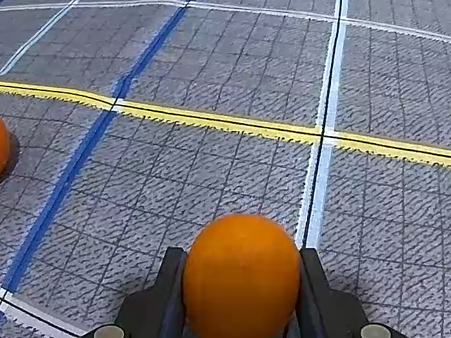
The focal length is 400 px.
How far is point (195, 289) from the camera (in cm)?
9.8
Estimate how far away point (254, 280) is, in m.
0.10
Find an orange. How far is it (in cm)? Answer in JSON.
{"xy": [240, 282], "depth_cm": 9.5}
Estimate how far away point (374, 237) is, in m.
0.14
